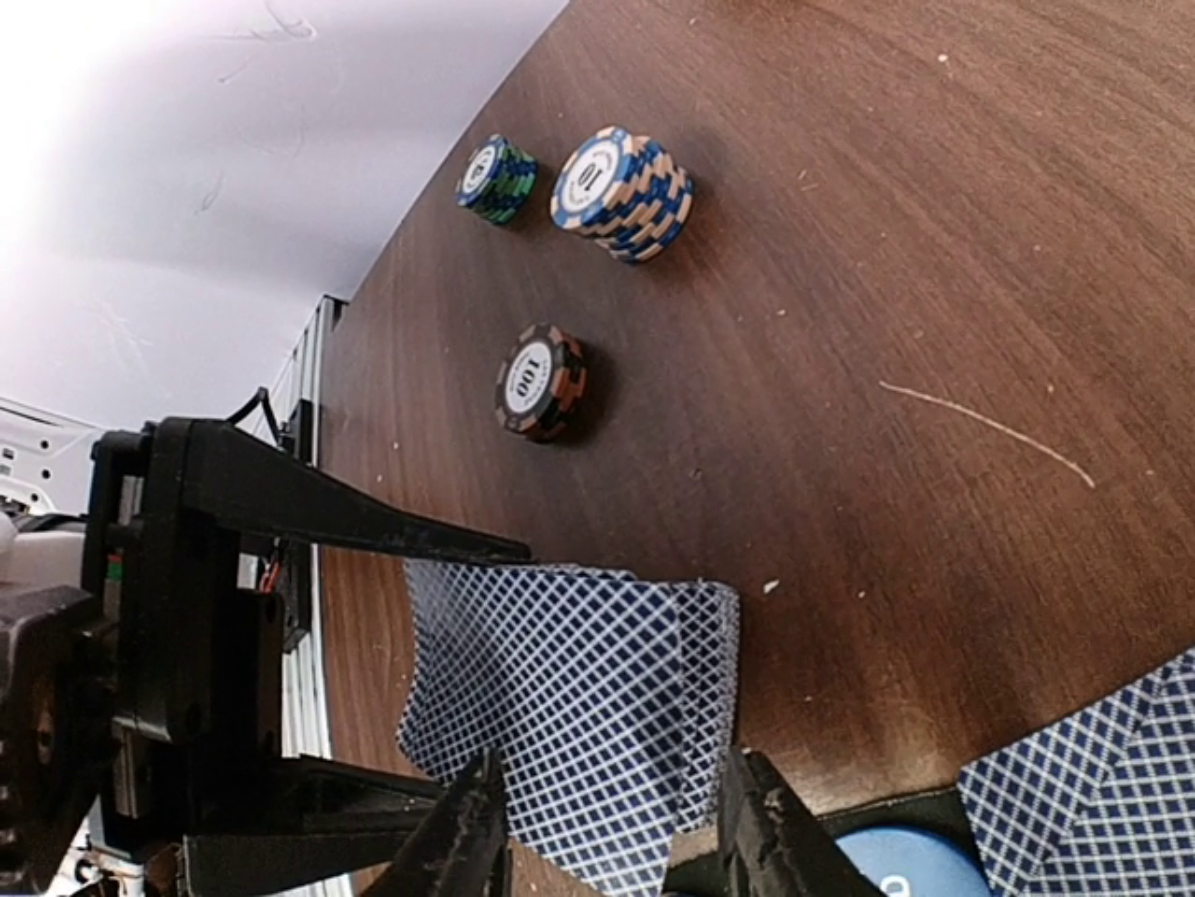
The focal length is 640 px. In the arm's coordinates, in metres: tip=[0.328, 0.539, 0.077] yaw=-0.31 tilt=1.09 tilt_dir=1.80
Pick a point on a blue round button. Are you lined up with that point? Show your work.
Blue round button: at (906, 860)
Where the gripper would land, going straight down: (645, 780)
Gap right in the image ≈ 0.029 m
Gap up in the image ≈ -0.023 m
Image right, in the arm's axes = (cos(yaw), sin(yaw)) = (cos(-0.31), sin(-0.31)) = (0.952, -0.305)
Image up, in the arm's axes = (-sin(yaw), cos(yaw)) = (0.305, 0.952)
Move = gap right × image right + gap up × image up = 0.029 × (0.952, -0.305) + (-0.023) × (0.305, 0.952) = (0.021, -0.031) m
Goal = tip + move = (0.328, 0.539) + (0.021, -0.031) = (0.349, 0.508) m
Distance to move = √(0.021² + (-0.031)²) = 0.037 m
Lined up (within 0.02 m)? 0.037 ≥ 0.02, so no
